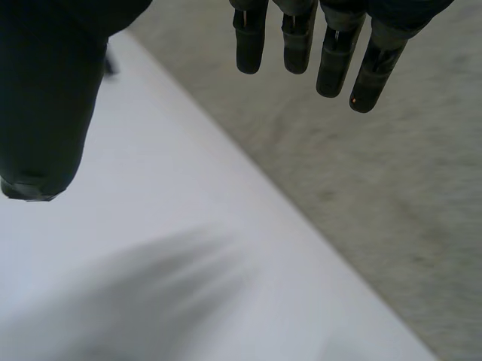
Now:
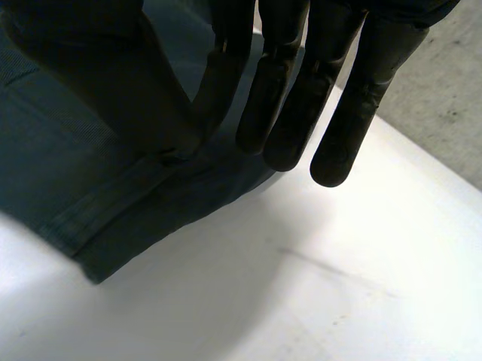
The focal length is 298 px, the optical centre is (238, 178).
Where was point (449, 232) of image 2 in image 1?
[285, 310]
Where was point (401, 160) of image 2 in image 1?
[272, 235]
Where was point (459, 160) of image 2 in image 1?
[331, 232]
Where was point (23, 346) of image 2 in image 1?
out of view
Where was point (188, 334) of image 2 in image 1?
out of view
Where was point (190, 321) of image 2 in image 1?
out of view
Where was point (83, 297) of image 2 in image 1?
out of view
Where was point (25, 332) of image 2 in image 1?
out of view
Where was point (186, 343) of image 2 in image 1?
out of view
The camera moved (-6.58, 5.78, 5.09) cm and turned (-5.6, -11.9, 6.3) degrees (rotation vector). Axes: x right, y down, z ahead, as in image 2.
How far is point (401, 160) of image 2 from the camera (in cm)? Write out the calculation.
In image 1: (272, 235)
Lens distortion: small
With the camera's turn undone = (272, 235) rotated by (5.6, 11.9, -6.3) degrees = (341, 200)
Shift in x = 341 - 401 = -60 px
Pixels from centre = 341 - 238 = 103 px
Depth = (focal length * move right - pixels from centre * move ahead) / shift = (298 * (-6.58) - 103 * 5.09) / (-60) = (-1960.84 - 524.27) / (-60) = -2485.11 / (-60) = 41.4 cm
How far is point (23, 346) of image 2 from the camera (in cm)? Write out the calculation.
In image 1: out of view, so can't triangulate
Depth by eye: about 8.3 cm
